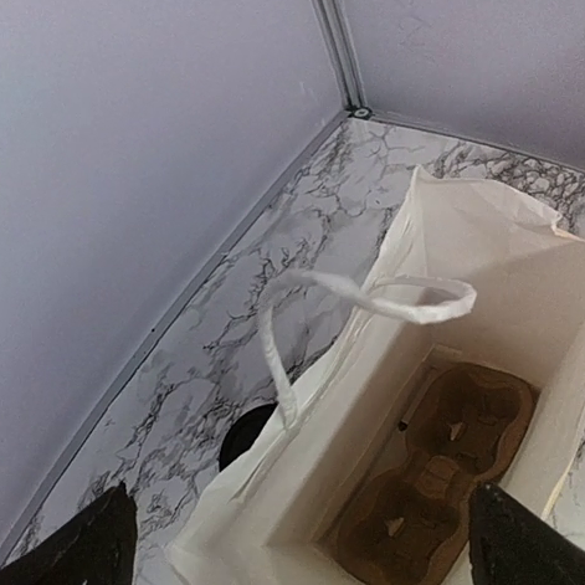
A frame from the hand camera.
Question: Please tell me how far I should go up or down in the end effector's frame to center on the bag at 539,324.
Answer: Down: 1.3 inches.

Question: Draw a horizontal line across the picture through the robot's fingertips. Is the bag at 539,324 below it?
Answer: No.

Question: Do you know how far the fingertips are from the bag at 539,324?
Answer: 8.7 inches.

